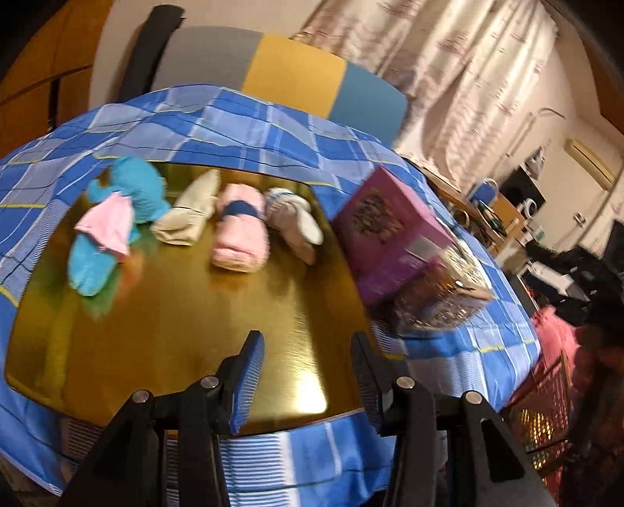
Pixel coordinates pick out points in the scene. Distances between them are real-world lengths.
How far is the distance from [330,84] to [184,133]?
0.705m

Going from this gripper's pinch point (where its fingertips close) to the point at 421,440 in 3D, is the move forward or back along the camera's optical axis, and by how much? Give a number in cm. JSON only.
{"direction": "back", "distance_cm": 8.2}

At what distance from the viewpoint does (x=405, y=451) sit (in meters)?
0.046

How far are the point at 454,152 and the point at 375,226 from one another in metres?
1.516

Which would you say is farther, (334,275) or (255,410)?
(334,275)

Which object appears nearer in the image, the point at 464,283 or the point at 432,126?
the point at 464,283

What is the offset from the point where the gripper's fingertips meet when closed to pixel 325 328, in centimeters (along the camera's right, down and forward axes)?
(1.8, 2.0, 9.7)

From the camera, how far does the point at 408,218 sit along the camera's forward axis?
0.610 ft

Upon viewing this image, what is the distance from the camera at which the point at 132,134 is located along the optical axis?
0.338 meters

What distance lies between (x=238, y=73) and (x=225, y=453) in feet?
3.474

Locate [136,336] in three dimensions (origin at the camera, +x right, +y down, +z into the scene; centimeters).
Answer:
(-13.7, 5.1, 15.2)

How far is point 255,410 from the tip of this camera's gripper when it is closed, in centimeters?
8.1

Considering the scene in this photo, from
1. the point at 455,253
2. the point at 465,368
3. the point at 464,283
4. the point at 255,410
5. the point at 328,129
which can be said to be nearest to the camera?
the point at 255,410

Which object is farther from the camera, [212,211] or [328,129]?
[328,129]

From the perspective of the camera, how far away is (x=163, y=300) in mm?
181

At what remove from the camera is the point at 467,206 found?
112.0 centimetres

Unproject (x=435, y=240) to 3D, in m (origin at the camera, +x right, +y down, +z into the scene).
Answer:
(0.115, -0.029, 0.192)

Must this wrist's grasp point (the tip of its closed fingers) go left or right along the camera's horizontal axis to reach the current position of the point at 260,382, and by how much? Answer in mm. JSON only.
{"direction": "left", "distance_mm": 36}

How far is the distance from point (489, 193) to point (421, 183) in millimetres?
1685

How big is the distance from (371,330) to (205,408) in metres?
0.142

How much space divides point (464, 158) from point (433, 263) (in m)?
1.591

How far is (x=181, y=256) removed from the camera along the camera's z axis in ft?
0.705

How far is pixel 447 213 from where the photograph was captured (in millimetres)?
734

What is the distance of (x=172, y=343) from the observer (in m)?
0.161

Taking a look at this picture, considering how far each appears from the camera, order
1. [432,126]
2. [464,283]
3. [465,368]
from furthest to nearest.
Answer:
[432,126] > [465,368] > [464,283]

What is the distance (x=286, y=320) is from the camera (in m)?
0.221

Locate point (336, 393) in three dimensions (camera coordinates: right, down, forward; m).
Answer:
(0.026, 0.104, 0.187)
